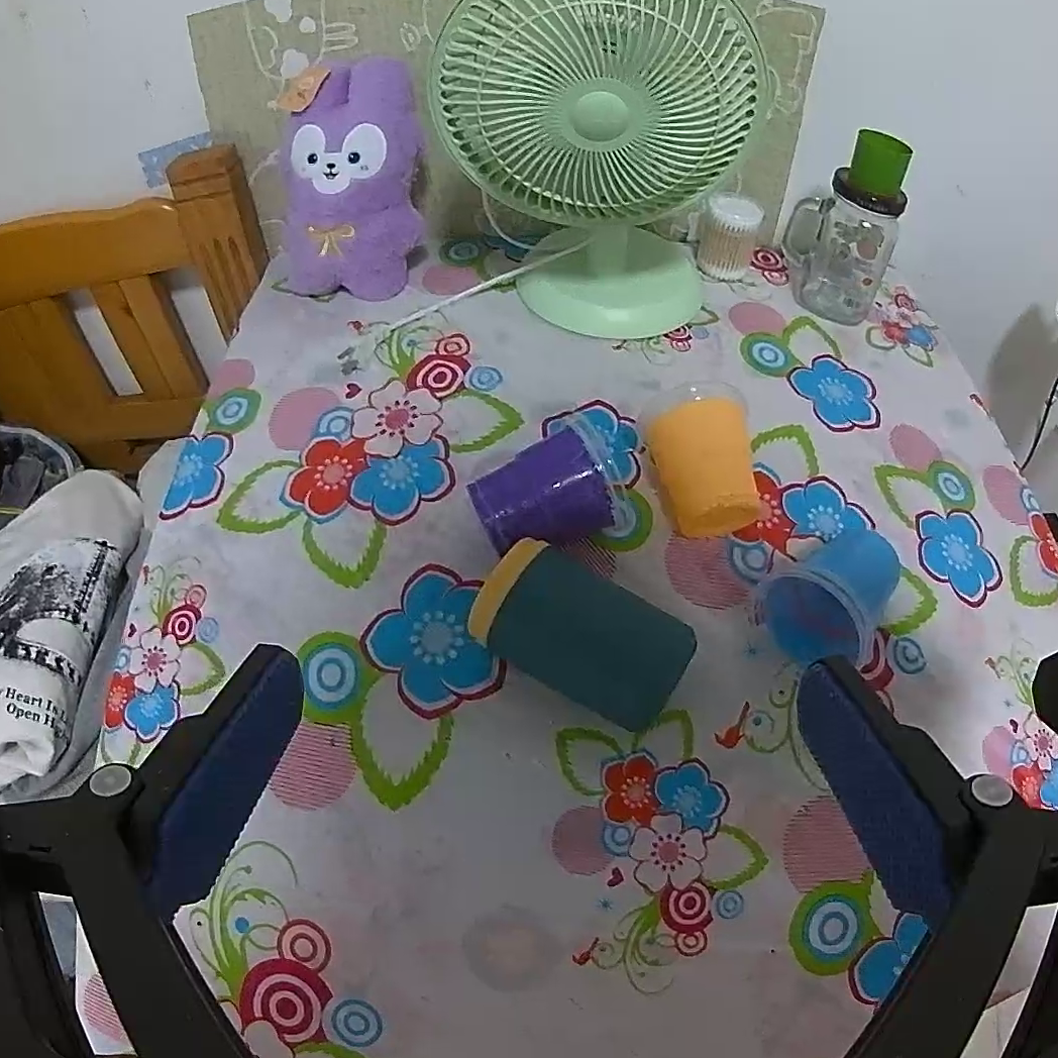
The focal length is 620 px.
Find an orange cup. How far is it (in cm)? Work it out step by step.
Pixel: (703, 463)
Opposite edges: (691, 399), (715, 537)
Size in the image = √((715 − 691)² + (537 − 399)²) = 140 px
True size ≈ 8.8 cm
Depth = focal length × true size / size in the image = 620 × 8.8 / 140 = 39.0 cm
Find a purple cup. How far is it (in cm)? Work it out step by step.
Pixel: (541, 491)
Opposite edges: (484, 528), (602, 469)
Size in the image = √((602 − 484)² + (528 − 469)²) = 132 px
True size ≈ 7.4 cm
Depth = focal length × true size / size in the image = 620 × 7.4 / 132 = 34.8 cm
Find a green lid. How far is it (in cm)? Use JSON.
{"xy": [880, 165], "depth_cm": 43.2}
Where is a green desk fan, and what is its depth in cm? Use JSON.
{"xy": [602, 125], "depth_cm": 33.4}
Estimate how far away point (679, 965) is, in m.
0.235
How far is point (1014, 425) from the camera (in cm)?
89.8
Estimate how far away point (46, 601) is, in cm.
43.4
